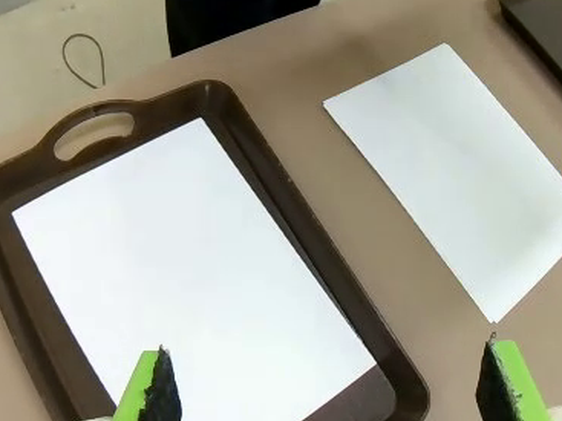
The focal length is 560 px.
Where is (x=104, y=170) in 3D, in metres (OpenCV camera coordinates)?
(-0.169, -0.037, 0.513)

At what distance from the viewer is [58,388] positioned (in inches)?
16.81

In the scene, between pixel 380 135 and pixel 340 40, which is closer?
pixel 380 135

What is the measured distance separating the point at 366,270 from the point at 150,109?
0.264m

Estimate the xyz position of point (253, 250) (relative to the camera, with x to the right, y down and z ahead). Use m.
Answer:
(-0.026, 0.037, 0.510)

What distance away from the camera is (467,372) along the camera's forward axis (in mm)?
502

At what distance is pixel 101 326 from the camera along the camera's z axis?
0.456 metres

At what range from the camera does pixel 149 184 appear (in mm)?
517

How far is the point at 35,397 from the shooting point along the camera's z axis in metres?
0.425

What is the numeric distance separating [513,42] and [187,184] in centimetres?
49.8

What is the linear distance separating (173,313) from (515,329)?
1.122 ft

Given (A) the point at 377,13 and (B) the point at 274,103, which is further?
(A) the point at 377,13

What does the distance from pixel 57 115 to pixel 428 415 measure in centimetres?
46.3

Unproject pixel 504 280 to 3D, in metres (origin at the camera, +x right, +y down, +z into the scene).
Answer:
(0.236, 0.076, 0.550)

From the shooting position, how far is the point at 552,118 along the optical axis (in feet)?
2.159

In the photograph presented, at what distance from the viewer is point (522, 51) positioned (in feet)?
2.296

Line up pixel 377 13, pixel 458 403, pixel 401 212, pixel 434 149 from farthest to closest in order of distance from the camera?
1. pixel 377 13
2. pixel 434 149
3. pixel 401 212
4. pixel 458 403

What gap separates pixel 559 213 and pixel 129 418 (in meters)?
0.612

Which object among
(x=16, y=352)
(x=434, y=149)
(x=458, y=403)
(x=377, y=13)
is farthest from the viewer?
(x=377, y=13)

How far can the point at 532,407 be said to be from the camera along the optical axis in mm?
99

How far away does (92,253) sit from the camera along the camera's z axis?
0.480 m

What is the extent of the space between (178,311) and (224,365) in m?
0.061

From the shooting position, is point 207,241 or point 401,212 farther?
point 401,212
